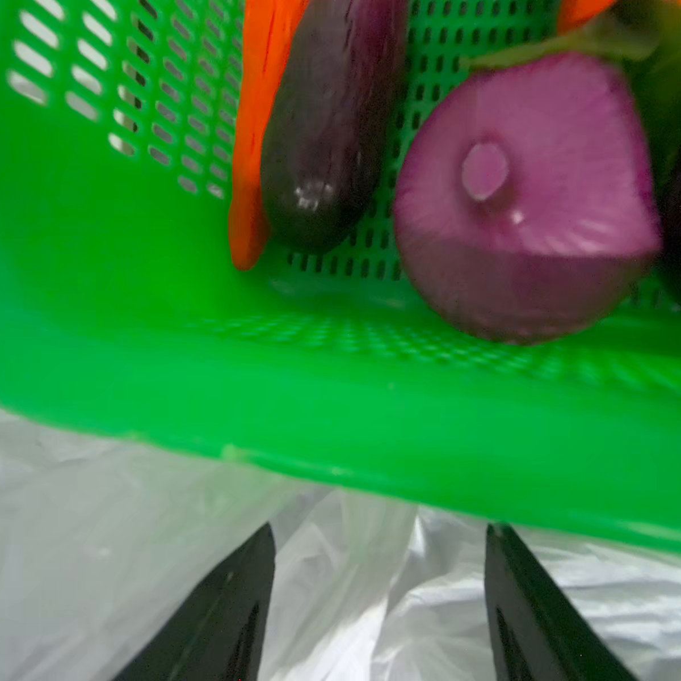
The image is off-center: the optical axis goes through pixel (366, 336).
how far away is the purple onion from the gripper's fingertips in x, y and z? use mm and camera axes x right, y down, z forward, measuring from the fingertips.
[34, -79, -9]
